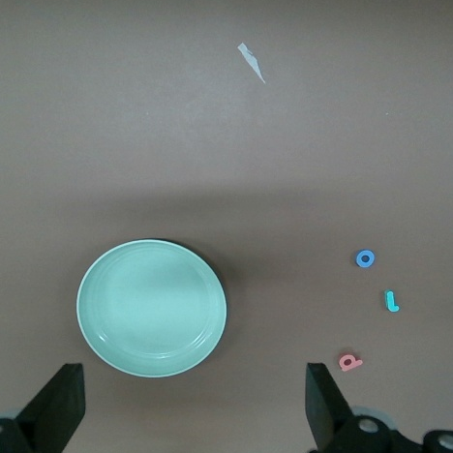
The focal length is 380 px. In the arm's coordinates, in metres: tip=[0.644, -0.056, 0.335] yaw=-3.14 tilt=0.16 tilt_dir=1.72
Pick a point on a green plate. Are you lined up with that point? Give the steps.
Green plate: pixel (151, 309)
Spot straight below the gripper: (205, 212)
Gap right in the picture ≈ -0.077 m
Gap up in the picture ≈ -0.131 m
Picture right, in the arm's axes = (cos(yaw), sin(yaw)) = (cos(-3.14), sin(-3.14)) = (-1.000, -0.002)
Picture up, in the arm's axes = (-sin(yaw), cos(yaw)) = (0.002, -1.000)
Move = gap right × picture right + gap up × picture up = -0.077 × (-1.000, -0.002) + (-0.131) × (0.002, -1.000) = (0.077, 0.131) m
New position = tip + move = (0.644, -0.056) + (0.077, 0.131) = (0.721, 0.075) m
Length of the move = √(0.077² + 0.131²) = 0.152 m
Lined up (within 0.02 m)? 0.152 ≥ 0.02, so no
